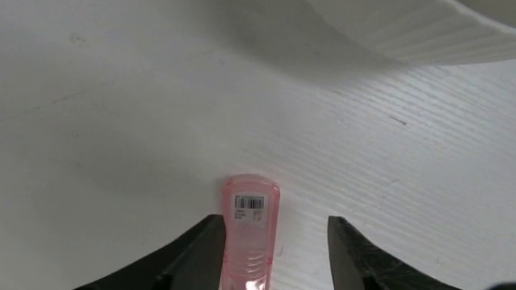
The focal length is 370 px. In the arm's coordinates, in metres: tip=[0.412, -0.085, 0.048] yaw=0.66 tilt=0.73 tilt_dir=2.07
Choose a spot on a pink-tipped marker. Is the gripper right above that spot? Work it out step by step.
Pink-tipped marker: pixel (250, 196)
Going straight down, the gripper lands at: (269, 206)
Gap right in the image ~ -0.009 m
Gap up in the image ~ 0.005 m
Image right, in the arm's axes = (cos(yaw), sin(yaw)) = (cos(0.66), sin(0.66)) = (0.790, 0.613)
Image up, in the arm's axes = (-sin(yaw), cos(yaw)) = (-0.613, 0.790)
Move = gap right * image right + gap up * image up = -0.009 * (0.790, 0.613) + 0.005 * (-0.613, 0.790) = (-0.010, -0.002) m
Goal = tip + move = (0.412, -0.085) + (-0.010, -0.002) = (0.402, -0.087) m
Distance to move = sqrt((-0.010)**2 + (-0.002)**2) = 0.010 m
Lined up (within 0.02 m)? 0.010 < 0.02, so yes
